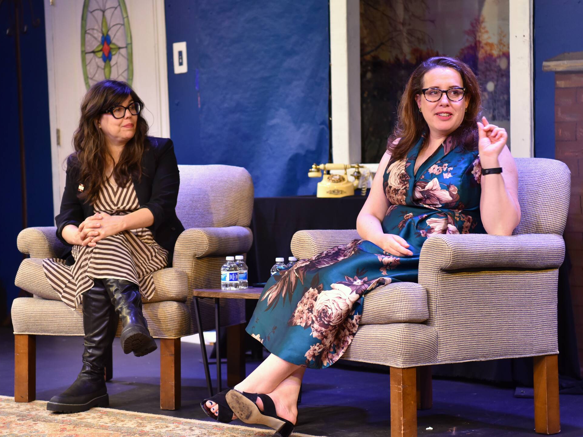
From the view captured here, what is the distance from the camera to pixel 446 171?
16.5 feet

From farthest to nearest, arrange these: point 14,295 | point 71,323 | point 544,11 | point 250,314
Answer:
point 14,295 > point 250,314 > point 544,11 > point 71,323

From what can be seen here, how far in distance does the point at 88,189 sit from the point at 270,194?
274cm

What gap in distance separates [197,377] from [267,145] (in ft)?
6.83

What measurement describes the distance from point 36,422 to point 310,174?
9.10 feet

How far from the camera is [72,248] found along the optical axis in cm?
599

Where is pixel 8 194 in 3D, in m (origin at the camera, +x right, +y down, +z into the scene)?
(-2.10, -0.18, 10.60)

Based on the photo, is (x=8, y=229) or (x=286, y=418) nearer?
(x=286, y=418)

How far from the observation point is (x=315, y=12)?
8178 mm

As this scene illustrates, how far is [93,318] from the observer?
5515mm

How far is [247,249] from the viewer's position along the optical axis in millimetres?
6512

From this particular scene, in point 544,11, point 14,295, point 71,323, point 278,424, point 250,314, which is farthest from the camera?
point 14,295

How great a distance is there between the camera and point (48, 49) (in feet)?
34.2

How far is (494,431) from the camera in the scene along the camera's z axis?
500 cm

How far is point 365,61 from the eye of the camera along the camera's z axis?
8.67 meters

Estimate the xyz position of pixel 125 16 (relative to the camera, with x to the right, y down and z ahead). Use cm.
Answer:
(-113, -137, 976)

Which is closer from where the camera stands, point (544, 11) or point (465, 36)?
point (544, 11)

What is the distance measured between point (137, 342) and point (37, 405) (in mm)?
828

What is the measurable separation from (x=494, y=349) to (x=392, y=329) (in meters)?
0.47

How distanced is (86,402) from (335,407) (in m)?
0.98

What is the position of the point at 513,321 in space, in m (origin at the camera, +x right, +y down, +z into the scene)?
(0.74, 0.34, 4.77)

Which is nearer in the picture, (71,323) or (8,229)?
(71,323)

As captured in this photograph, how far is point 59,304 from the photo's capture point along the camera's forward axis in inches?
228
